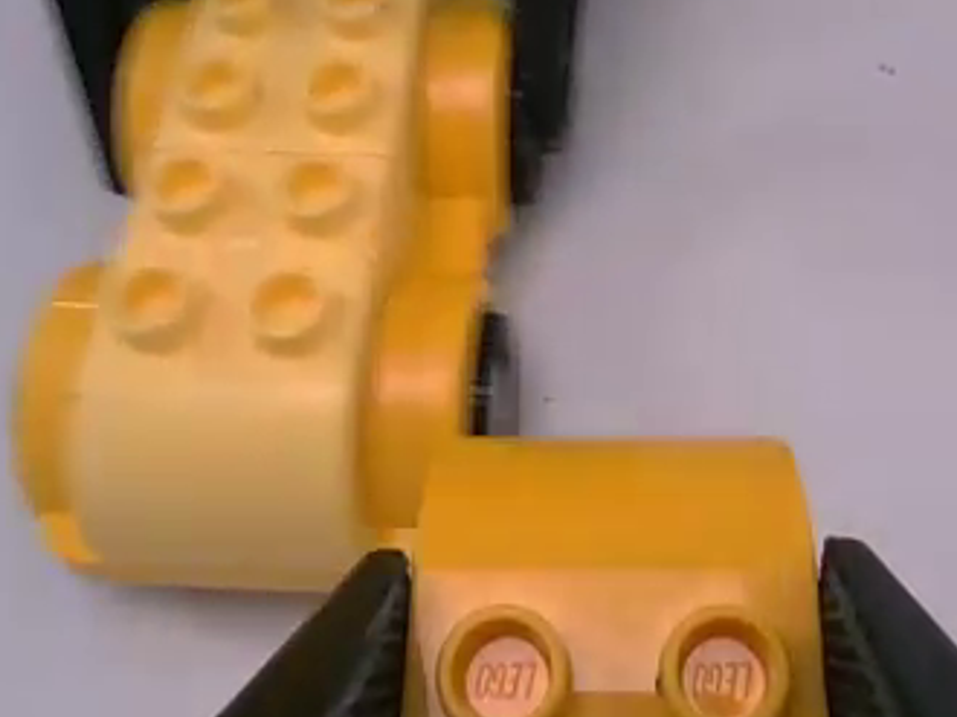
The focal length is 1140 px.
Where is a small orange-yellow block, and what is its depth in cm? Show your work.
Position in the image: (610, 674)
Opposite edges: (410, 657), (819, 657)
Size in pixels = 819 - 410 = 409 px
Actual size: about 3.1 cm
Depth = focal length * actual size / size in pixels = 1140 * 3.1 / 409 = 8.6 cm
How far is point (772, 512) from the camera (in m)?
0.093
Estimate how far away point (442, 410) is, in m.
0.137
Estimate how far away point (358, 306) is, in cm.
13.3
